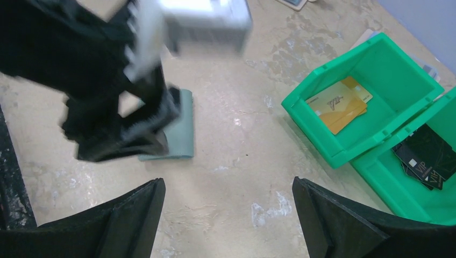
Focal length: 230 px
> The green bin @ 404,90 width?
4.7 inches
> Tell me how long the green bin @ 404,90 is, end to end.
7.3 inches
